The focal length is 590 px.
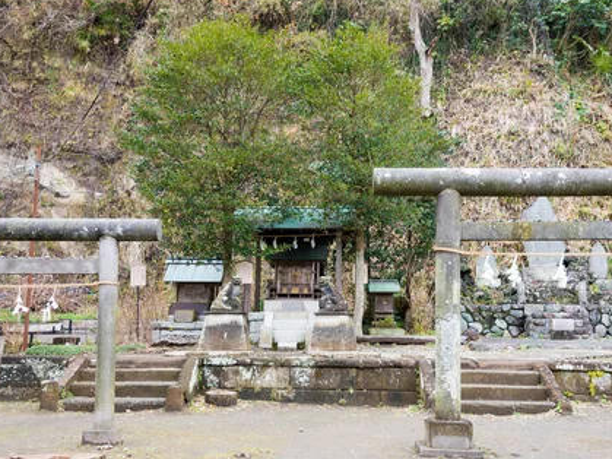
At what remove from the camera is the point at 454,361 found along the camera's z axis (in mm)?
5795

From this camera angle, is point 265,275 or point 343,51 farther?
point 265,275

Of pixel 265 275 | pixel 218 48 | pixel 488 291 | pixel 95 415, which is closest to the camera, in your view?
pixel 95 415

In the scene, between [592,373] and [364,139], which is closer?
[592,373]

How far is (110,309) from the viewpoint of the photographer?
629 centimetres

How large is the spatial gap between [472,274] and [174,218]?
346 inches

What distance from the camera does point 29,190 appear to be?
70.5 feet

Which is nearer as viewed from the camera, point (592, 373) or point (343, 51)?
point (592, 373)

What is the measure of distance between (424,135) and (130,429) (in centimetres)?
1012

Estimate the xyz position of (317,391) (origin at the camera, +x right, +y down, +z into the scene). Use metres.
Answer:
(0.18, 2.45, 8.95)

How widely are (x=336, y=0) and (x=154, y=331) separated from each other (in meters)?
14.6

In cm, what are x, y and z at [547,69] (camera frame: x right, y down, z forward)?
(918, -609, 2218)

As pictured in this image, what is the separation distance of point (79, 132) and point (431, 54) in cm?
1366

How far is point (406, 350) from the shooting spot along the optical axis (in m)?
12.1

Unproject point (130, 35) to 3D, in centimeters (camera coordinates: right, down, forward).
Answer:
(-685, -757, 2304)

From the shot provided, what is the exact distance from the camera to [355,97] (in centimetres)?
1371

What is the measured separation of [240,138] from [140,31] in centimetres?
1153

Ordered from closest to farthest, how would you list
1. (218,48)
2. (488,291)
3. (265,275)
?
(218,48) → (488,291) → (265,275)

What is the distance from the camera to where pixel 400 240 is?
1690 centimetres

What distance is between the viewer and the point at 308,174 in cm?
1376

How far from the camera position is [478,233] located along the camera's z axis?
6070 mm

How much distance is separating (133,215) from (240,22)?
30.8 feet

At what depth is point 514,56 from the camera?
73.9ft
